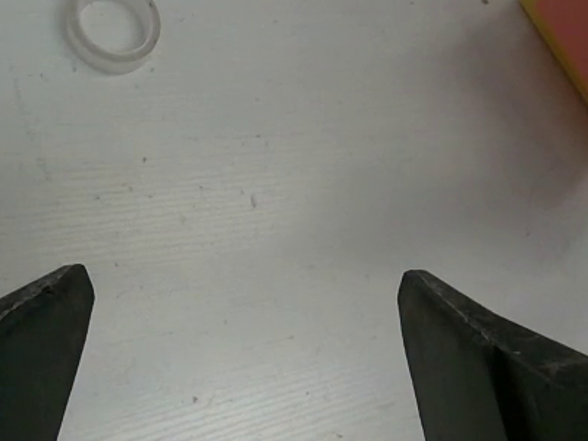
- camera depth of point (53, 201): 29.9 centimeters
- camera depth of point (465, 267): 40.8 centimeters
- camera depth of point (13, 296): 11.7 centimeters
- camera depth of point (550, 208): 44.9 centimeters
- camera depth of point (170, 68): 33.6 centimeters
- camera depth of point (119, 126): 31.9 centimeters
